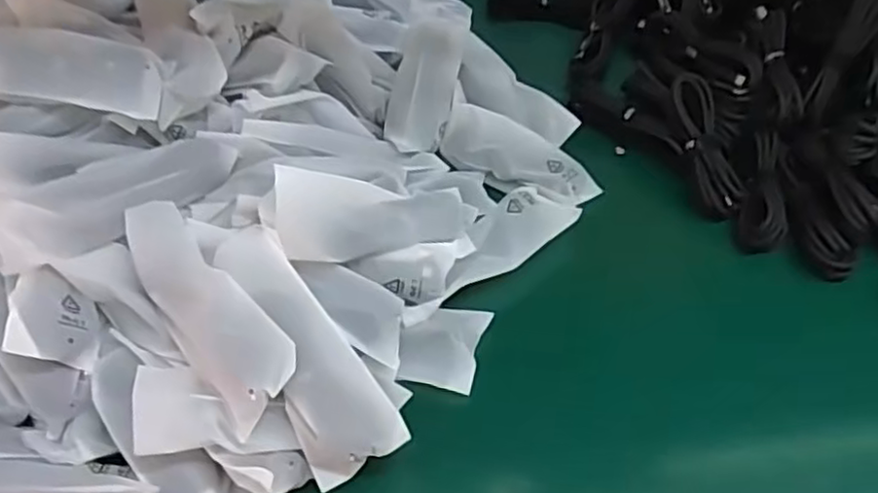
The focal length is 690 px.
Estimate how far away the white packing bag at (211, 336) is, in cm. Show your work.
Edge pixels: (127, 210), (262, 413)
True size ≈ 14.4 cm
Apparent size = √((262 - 127)² + (413 - 210)²) = 244 px
Distance from the camera = focal length × true size / apparent size = 690 × 14.4 / 244 = 40.7 cm
